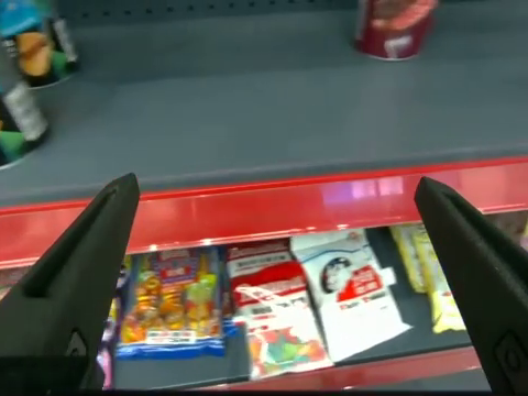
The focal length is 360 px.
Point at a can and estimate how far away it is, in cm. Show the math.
Location: (393, 23)
Endpoints: (356, 30), (428, 30)
Size in pixels = 428 - 356 = 72 px
Real size ≈ 6.4 cm
Distance = focal length × real size / size in pixels = 360 × 6.4 / 72 = 32.0 cm
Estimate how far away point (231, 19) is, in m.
0.44
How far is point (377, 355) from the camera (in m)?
0.56
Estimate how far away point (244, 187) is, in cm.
22.6
